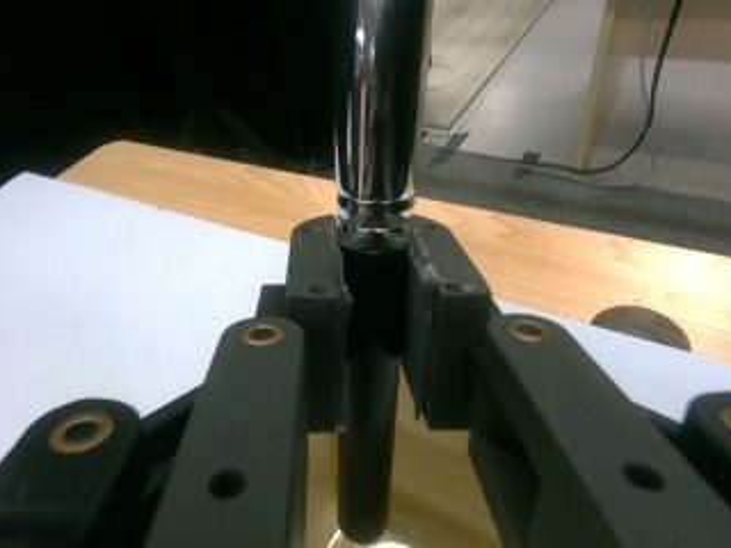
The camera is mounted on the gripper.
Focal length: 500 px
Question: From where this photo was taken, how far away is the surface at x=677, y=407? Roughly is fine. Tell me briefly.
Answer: The surface at x=677, y=407 is at a depth of 234 mm.

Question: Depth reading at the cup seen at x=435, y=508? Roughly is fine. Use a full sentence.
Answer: The camera is separated from the cup seen at x=435, y=508 by 201 mm.

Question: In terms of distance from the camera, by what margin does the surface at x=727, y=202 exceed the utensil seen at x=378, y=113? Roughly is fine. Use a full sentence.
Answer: The camera's distance to the surface at x=727, y=202 is greater than its distance to the utensil seen at x=378, y=113 by 1239 mm.

